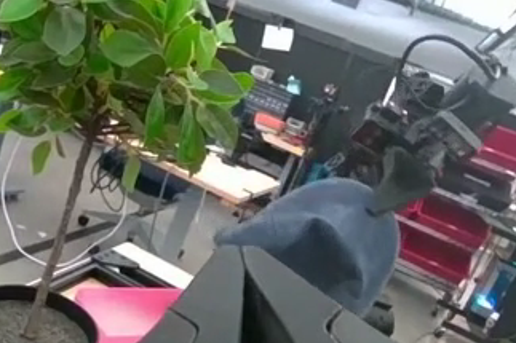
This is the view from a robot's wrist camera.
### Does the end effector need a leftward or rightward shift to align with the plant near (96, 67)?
left

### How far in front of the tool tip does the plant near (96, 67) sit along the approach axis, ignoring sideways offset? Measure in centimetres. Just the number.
24.9

